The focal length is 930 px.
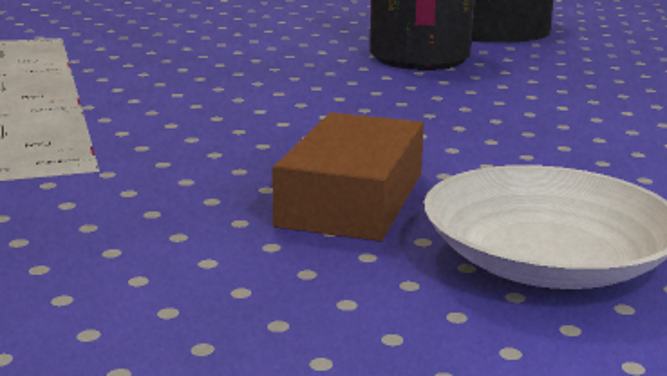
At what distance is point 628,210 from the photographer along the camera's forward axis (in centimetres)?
38.1

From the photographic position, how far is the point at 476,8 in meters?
0.723

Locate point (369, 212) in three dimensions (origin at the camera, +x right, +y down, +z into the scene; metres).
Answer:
(0.015, 0.010, 0.377)

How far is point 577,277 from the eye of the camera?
31.7cm

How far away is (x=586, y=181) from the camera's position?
397 mm

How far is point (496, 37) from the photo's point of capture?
2.395ft

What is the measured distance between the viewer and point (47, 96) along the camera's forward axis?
0.567m

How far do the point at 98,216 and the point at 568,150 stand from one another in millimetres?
244

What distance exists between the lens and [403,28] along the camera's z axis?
2.070 feet

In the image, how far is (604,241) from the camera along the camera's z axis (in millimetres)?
374

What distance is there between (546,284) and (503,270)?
0.016 meters

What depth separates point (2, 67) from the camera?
2.059 feet

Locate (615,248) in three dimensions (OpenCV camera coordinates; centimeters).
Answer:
(11.3, 2.4, 36.7)

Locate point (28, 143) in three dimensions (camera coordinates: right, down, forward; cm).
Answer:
(-15.6, -2.3, 48.7)
